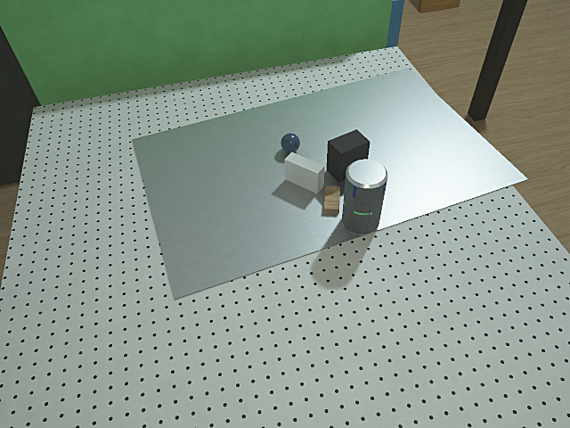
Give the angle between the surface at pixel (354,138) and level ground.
0°
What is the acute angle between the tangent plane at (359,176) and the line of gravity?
89°
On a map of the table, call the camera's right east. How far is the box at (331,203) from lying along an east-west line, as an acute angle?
84°
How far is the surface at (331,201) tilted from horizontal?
0°
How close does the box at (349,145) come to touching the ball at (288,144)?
3 in
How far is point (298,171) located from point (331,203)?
3 in
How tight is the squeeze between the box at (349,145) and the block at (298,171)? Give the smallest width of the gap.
1 in
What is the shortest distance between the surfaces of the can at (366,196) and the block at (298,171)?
3 in
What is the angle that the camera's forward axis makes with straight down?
42°
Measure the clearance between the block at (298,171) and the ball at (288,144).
2 in
